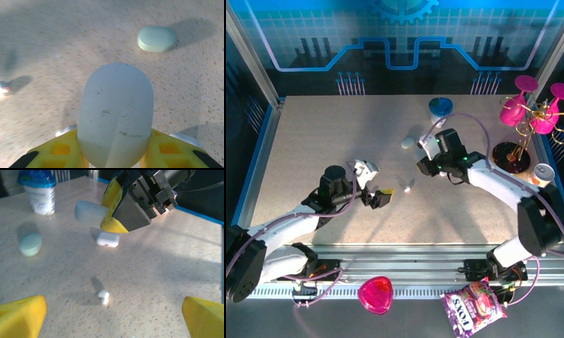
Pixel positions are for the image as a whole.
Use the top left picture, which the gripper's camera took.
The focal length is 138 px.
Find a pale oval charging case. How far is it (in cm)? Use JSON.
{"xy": [116, 115], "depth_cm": 7.1}
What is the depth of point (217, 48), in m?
0.24
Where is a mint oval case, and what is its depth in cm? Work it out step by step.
Location: (156, 38)
Edge pixels: (137, 37), (176, 41)
Size in pixels = √((176 − 137)² + (41 − 37)²) = 39 px
Actual size ≈ 6.2 cm
Distance from the camera = focal length × actual size ÷ size in pixels = 138 × 6.2 ÷ 39 = 21.9 cm
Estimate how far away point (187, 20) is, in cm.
25.9
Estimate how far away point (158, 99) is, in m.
0.22
